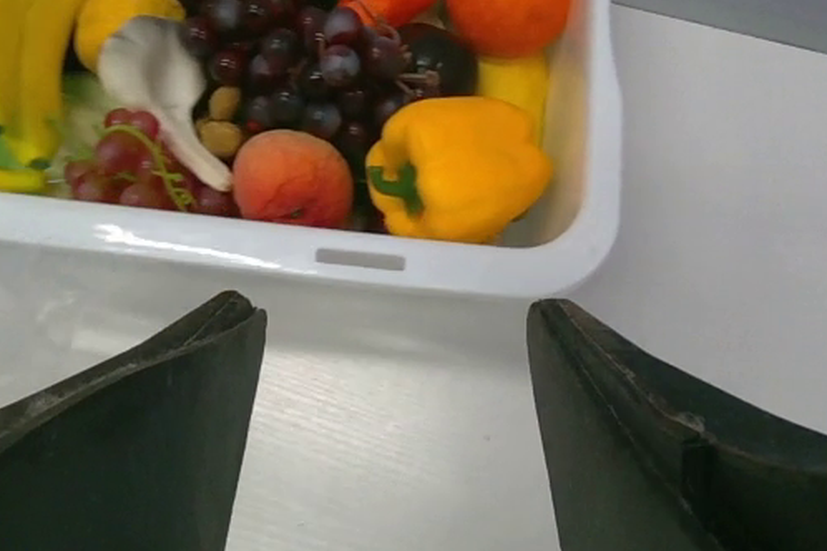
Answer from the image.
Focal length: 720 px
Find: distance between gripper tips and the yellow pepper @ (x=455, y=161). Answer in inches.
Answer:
7.4 inches
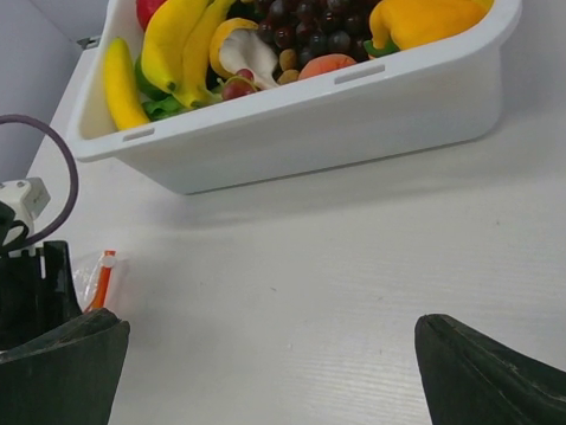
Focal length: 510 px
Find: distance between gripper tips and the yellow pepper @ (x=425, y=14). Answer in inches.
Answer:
12.4 inches
